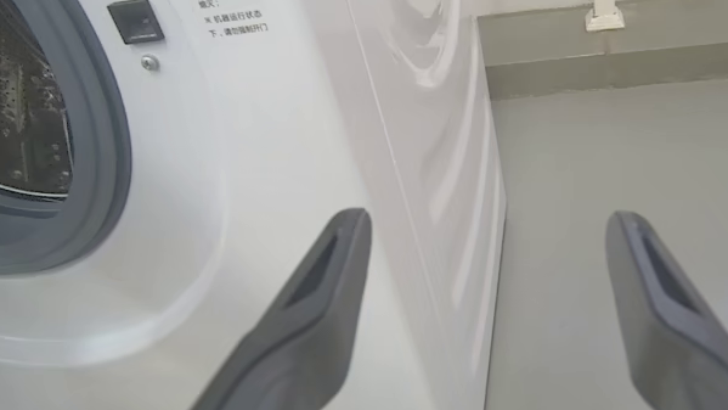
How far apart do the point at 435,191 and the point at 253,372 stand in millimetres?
370

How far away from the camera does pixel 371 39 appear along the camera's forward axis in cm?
32.0

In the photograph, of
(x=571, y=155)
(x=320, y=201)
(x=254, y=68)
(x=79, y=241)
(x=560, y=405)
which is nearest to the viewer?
(x=254, y=68)

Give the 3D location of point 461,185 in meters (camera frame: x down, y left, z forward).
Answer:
(-0.016, -0.085, 0.526)

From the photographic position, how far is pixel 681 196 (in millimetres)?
729

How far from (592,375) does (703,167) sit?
367 mm

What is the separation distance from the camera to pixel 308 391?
8.3cm

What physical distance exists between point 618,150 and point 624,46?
216 mm

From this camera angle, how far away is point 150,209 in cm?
39.0

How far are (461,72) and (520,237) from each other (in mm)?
290

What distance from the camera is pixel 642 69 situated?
3.009 ft

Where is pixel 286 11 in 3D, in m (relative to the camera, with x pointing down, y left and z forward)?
(-0.083, 0.034, 0.258)

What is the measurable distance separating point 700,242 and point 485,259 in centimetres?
27.5

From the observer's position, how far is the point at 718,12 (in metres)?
0.94

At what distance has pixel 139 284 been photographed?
438mm

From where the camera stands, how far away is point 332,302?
8.7 cm

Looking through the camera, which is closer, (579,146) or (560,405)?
(560,405)

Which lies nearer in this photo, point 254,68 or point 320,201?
point 254,68

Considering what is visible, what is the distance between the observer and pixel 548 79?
3.181 feet

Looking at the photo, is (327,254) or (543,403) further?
(543,403)

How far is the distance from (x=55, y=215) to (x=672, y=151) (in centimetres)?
74.3

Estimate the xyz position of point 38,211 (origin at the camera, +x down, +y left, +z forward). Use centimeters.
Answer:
(0.3, 22.8, 46.6)

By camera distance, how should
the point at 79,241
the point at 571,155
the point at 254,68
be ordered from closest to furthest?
the point at 254,68 → the point at 79,241 → the point at 571,155
